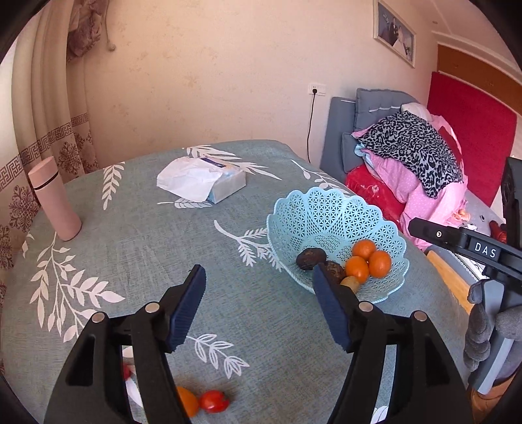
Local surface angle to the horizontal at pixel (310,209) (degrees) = 47
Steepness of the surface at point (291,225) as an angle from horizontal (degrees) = 41
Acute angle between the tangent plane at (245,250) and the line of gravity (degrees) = 90
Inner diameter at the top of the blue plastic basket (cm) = 20.3
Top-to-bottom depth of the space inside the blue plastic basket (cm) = 5.0
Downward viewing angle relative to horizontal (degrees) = 39
